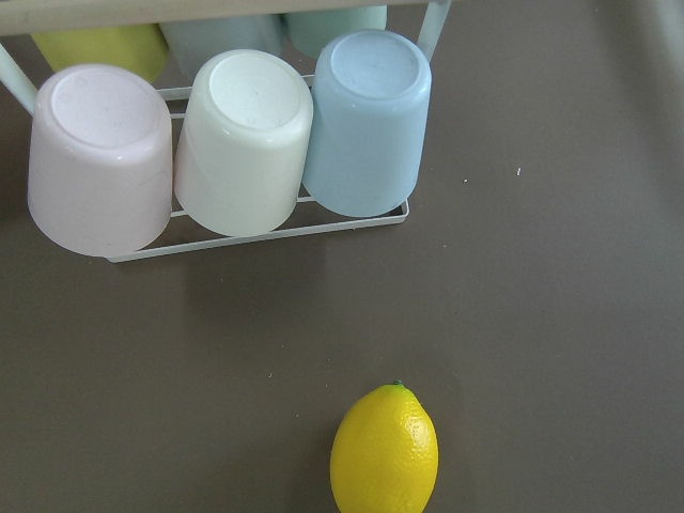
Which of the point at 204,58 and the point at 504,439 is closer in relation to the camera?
the point at 204,58

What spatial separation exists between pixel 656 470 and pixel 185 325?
1.189ft

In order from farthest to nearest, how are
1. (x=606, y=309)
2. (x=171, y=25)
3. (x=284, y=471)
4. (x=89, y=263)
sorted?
1. (x=606, y=309)
2. (x=89, y=263)
3. (x=284, y=471)
4. (x=171, y=25)

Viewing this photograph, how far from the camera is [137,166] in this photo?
22.9cm

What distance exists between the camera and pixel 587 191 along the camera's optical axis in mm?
419

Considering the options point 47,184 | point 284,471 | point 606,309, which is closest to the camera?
point 47,184

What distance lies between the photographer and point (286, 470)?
34.1cm

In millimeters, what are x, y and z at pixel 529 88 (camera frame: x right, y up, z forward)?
(165, 151, 439)

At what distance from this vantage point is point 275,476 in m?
0.339

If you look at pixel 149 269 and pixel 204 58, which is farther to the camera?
pixel 149 269

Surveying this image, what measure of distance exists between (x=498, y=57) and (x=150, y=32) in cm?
29.8

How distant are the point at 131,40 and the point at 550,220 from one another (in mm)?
331

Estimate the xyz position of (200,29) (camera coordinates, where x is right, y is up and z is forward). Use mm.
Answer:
(-82, 132, 286)

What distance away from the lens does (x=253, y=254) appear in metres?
0.377

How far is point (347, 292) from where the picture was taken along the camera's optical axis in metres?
0.377

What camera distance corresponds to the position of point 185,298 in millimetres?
364

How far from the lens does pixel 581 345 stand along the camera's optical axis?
0.384m

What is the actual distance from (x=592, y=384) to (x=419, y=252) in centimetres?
16.4

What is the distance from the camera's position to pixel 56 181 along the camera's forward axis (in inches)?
9.13

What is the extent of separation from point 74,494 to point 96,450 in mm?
29

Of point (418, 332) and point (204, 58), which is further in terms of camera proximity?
point (418, 332)

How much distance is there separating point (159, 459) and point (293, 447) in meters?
0.090

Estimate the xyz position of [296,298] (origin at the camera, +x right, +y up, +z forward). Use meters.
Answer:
(-0.034, -0.029, 0.372)
